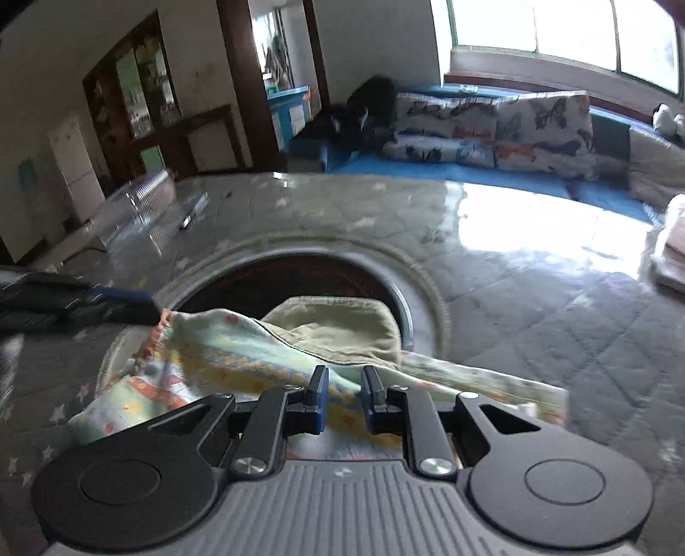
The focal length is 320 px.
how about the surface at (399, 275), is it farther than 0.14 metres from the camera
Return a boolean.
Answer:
True
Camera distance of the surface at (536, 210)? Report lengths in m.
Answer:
Approximately 0.344 metres
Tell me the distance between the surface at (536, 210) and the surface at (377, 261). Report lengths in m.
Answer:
Approximately 0.233 metres
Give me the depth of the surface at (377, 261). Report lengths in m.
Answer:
Approximately 0.303 metres
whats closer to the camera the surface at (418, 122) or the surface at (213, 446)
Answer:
The surface at (213, 446)
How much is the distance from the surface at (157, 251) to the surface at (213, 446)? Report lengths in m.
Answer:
Approximately 0.427 metres
